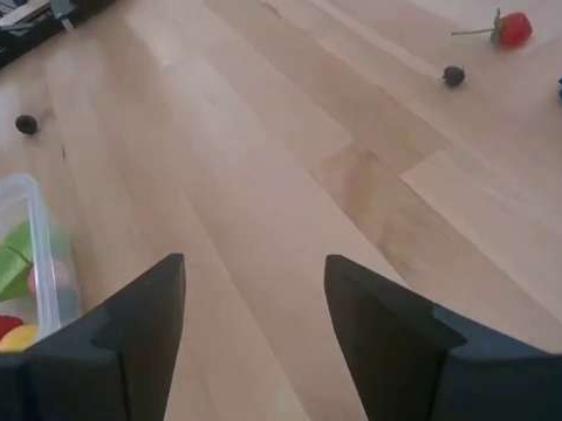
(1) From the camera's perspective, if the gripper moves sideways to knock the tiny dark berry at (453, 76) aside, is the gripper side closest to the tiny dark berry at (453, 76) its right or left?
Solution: right
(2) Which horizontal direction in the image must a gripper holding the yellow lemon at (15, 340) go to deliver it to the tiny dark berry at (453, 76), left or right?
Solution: right
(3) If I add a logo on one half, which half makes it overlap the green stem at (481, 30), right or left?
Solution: right
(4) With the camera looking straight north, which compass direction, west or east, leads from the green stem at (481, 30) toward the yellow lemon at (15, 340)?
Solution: west
